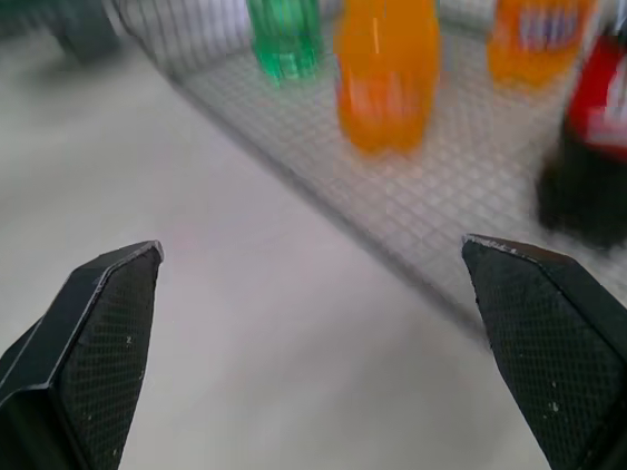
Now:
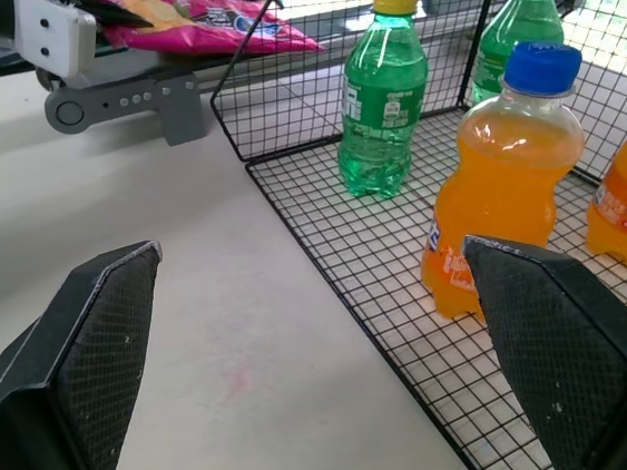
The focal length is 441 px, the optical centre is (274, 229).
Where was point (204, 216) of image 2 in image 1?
[139, 133]
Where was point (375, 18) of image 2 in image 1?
out of view
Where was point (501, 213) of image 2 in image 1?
[387, 34]
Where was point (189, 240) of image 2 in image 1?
[128, 154]
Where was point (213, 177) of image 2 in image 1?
[143, 101]
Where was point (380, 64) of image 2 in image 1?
out of view
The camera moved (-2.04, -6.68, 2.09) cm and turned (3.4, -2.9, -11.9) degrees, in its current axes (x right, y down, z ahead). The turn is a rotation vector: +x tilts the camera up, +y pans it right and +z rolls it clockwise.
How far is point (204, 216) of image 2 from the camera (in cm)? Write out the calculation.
Same point in image 1: (139, 133)
Lens distortion: small
Without the rotation = (139, 133) rotated by (-3.4, 2.9, 11.9) degrees = (184, 138)
Shift in y = 138 - 216 = -78 px
Pixels from centre = 138 - 229 = -91 px
Depth = (focal length * move down - pixels from centre * move ahead) / shift = (441 * (-6.68) - (-91) * 2.09) / (-78) = (-2945.88 - (-190.19)) / (-78) = -2755.69 / (-78) = 35.3 cm
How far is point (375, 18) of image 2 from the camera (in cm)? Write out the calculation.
Same point in image 1: out of view, so can't triangulate
Depth ~ 30.2 cm
